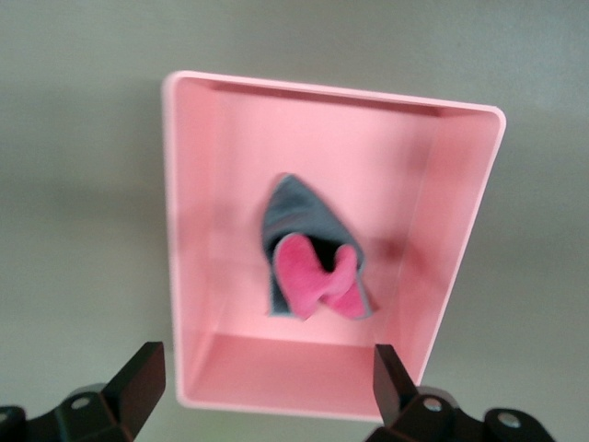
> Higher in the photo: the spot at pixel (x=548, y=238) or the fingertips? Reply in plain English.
In the photo, the spot at pixel (x=548, y=238) appears higher than the fingertips.
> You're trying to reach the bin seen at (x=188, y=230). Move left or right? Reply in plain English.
For alignment with the bin seen at (x=188, y=230), the direction of travel is left.
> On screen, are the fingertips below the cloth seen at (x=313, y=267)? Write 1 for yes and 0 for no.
1.
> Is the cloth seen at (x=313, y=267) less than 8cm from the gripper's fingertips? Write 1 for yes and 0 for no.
0
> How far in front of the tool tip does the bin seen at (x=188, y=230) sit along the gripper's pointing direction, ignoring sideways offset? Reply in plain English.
Only counting the approach direction, the bin seen at (x=188, y=230) is forward of the fingertip plane by 16.2cm.
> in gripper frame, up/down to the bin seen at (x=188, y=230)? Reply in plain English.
Measured in the wrist cam image, the bin seen at (x=188, y=230)'s vertical distance from the end effector's aim line is 3.4cm up.
